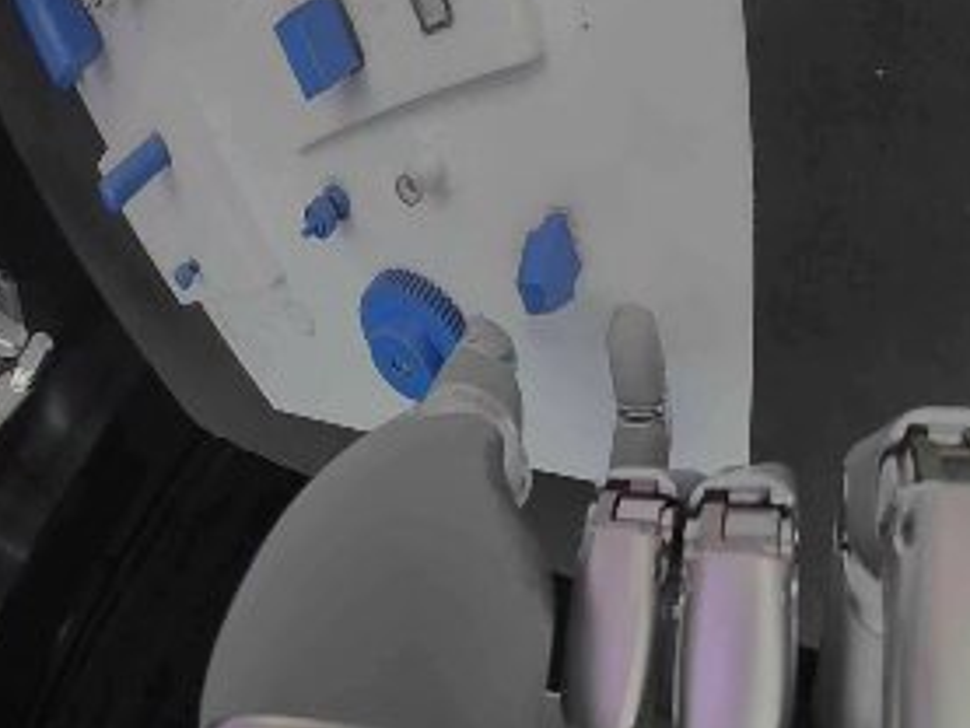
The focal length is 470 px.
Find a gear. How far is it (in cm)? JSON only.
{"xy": [414, 327], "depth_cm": 18.7}
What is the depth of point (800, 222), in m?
0.12
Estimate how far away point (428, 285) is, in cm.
18.6
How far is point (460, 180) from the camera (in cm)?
14.9
